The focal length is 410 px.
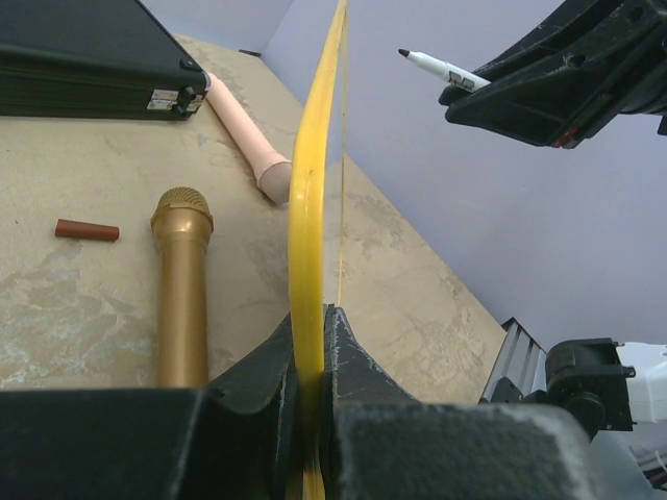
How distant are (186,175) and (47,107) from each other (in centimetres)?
12.7

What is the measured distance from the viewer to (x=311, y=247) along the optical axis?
0.265 ft

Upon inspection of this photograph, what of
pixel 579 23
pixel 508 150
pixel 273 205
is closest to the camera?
pixel 579 23

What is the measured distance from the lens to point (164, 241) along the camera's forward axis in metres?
0.314

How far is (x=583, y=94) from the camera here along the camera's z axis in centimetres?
26.1

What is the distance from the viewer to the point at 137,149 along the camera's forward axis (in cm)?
40.3

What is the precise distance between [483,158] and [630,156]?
0.679ft

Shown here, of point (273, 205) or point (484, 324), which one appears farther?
point (484, 324)

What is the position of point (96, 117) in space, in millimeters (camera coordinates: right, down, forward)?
(-237, -132, 391)

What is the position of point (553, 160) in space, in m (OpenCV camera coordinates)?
(0.335, -0.145, 0.633)

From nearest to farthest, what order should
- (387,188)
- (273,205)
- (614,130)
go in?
(273,205), (614,130), (387,188)

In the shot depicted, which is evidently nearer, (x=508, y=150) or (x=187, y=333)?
(x=187, y=333)

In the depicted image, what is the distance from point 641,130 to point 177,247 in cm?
63.5

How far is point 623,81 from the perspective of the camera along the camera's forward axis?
0.830ft

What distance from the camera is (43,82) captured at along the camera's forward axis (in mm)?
328

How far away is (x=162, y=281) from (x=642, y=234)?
652mm

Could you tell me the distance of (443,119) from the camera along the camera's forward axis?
70.3 cm

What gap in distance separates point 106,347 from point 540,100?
12.96 inches

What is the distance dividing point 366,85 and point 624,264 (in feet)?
1.730

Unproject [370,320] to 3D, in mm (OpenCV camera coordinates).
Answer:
(34, 76, 462)

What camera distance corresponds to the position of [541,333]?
27.14 inches

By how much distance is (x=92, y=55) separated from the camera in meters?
0.353

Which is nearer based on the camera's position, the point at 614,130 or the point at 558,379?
the point at 558,379
